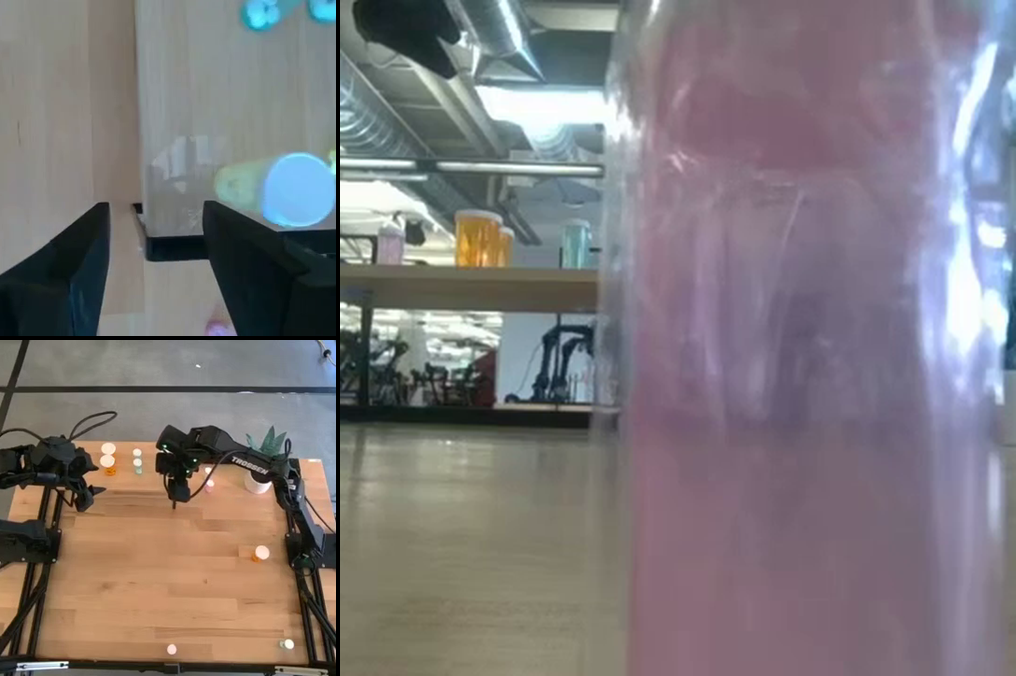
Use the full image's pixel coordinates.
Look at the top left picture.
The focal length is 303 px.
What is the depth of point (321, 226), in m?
0.17
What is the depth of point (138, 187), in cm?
31.3
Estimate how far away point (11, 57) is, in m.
0.32
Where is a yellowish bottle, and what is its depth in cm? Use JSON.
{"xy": [297, 191], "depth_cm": 10.6}
